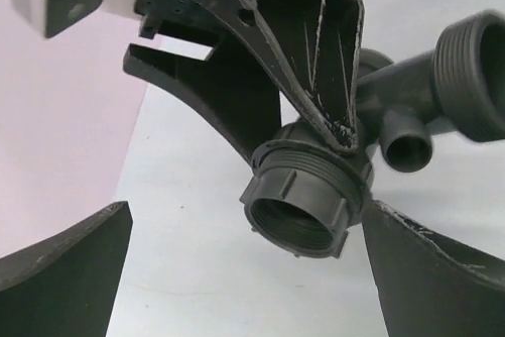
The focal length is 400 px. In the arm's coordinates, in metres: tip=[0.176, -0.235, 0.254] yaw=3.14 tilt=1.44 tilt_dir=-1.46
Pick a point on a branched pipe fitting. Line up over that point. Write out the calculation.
Branched pipe fitting: pixel (403, 90)
Spot straight below the gripper: (334, 244)
Error right in the picture ≈ 0.053 m
Error up in the picture ≈ 0.059 m
Picture right, in the arm's axes = (cos(yaw), sin(yaw)) = (cos(3.14), sin(3.14)) = (-1.000, 0.002)
Picture up, in the arm's axes = (-sin(yaw), cos(yaw)) = (-0.002, -1.000)
Move = error right × picture right + error up × picture up = 0.053 × (-1.000, 0.002) + 0.059 × (-0.002, -1.000) = (-0.053, -0.059) m
New position = tip + move = (0.176, -0.235) + (-0.053, -0.059) = (0.123, -0.294) m
Distance to move = √((-0.053)² + (-0.059)²) = 0.079 m
Lined up to begin with (within 0.02 m)? 0.079 ≥ 0.02, so no
